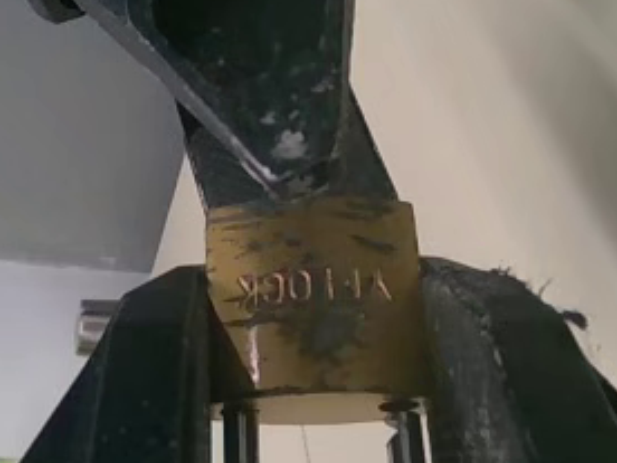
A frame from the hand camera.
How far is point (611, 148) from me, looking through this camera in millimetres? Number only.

214

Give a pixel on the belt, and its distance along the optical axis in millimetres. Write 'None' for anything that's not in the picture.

None

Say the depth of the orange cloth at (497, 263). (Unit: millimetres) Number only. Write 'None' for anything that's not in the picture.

None

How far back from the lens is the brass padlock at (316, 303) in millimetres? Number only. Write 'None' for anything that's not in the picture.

89

